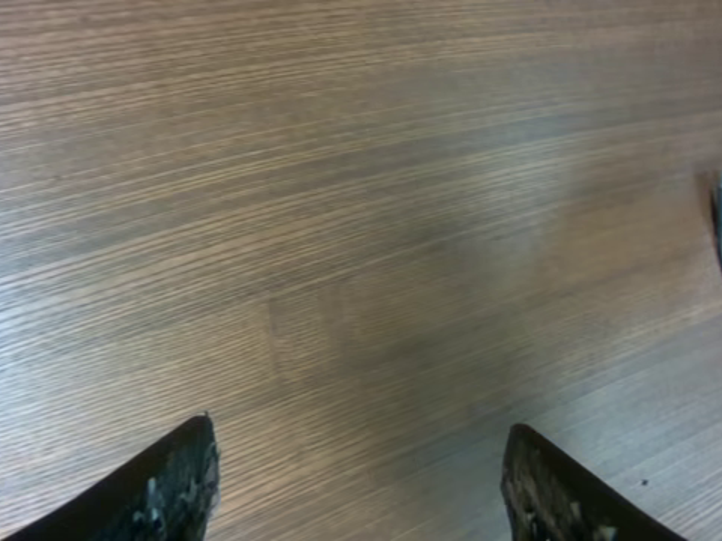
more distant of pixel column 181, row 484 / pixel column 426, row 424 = pixel column 426, row 424
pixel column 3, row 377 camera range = 204 millimetres
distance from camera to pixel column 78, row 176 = 212 millimetres
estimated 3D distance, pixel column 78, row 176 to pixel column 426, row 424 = 215 millimetres
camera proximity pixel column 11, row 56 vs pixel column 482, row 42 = pixel column 11, row 56
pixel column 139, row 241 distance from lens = 221 millimetres
